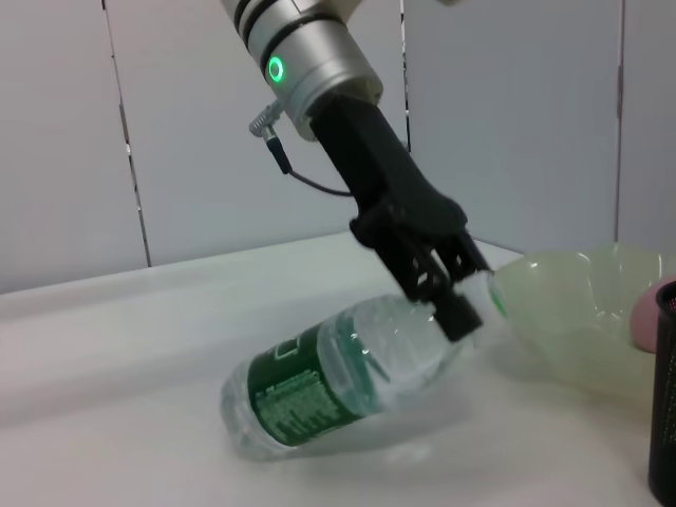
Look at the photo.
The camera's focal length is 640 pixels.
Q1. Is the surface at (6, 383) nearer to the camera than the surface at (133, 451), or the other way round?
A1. the surface at (133, 451)

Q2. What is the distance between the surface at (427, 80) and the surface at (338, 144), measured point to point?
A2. ~57.1 centimetres

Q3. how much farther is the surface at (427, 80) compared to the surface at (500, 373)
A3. The surface at (427, 80) is farther by 40.8 centimetres.

